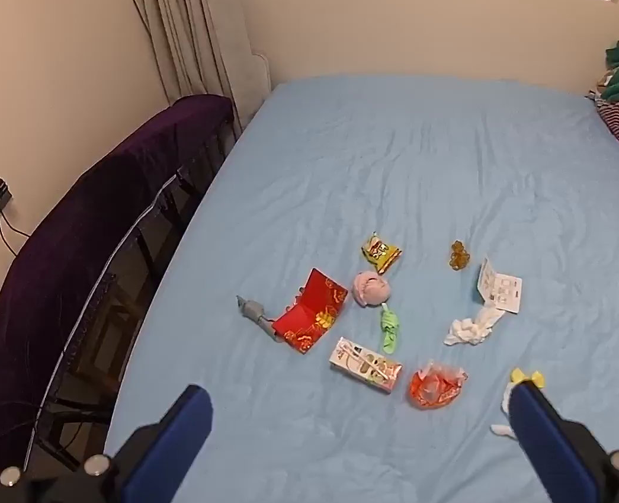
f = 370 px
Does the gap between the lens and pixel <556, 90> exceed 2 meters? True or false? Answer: False
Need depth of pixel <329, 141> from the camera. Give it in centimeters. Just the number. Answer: 109.3
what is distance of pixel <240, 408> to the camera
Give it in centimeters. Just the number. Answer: 61.1
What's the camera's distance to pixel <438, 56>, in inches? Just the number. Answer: 49.8
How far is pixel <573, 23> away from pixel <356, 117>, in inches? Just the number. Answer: 39.8
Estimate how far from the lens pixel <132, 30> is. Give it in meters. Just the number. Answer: 1.170
